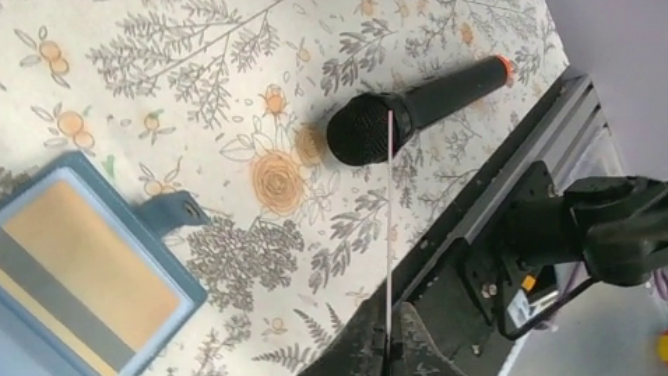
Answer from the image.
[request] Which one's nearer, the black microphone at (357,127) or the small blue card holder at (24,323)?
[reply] small blue card holder
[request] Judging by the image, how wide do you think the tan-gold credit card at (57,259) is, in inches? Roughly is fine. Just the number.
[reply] 2
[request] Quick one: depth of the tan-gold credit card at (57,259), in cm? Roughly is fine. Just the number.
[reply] 28
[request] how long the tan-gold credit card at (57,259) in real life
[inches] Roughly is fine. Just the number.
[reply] 3
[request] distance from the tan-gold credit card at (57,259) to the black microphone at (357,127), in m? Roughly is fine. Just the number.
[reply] 0.20
